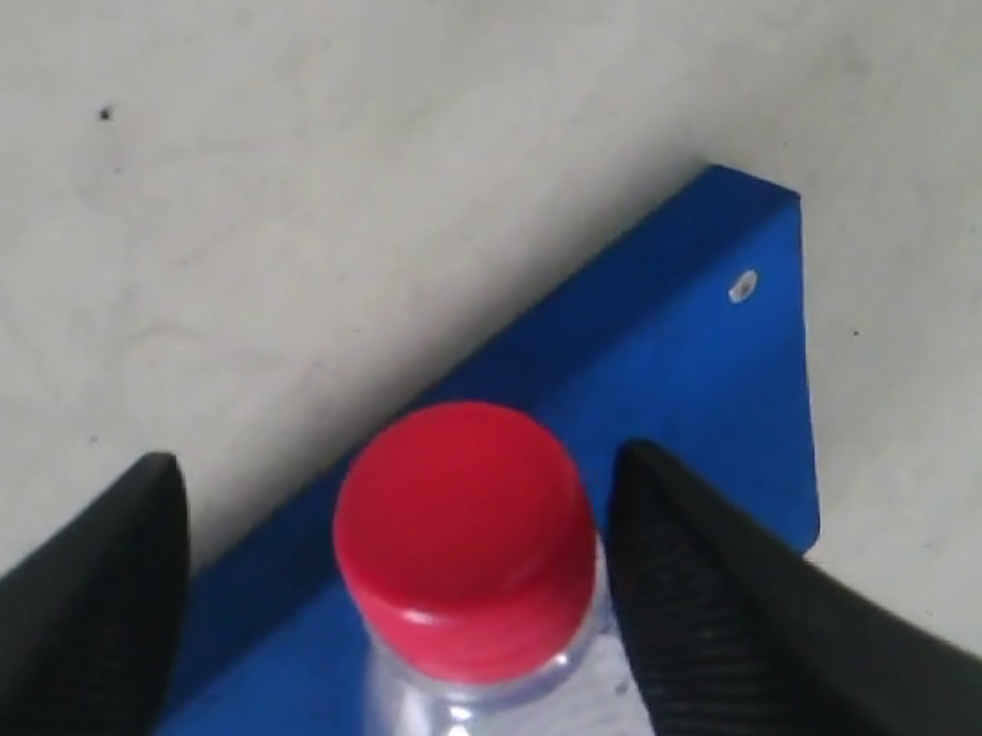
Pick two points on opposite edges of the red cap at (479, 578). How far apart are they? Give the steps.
Real size ≈ 3.4 cm
Opposite edges: (420, 409), (516, 683)
Apparent size = sqrt((516 - 420)^2 + (683 - 409)^2) = 290 px
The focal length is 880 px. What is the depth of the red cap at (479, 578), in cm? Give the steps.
Depth = focal length * real size / apparent size = 880 * 3.4 / 290 = 10.3 cm
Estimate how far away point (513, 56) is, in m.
0.16
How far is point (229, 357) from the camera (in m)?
0.15
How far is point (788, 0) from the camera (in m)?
0.20
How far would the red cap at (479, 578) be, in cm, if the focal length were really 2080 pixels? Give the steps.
Depth = focal length * real size / apparent size = 2080 * 3.4 / 290 = 24.4 cm
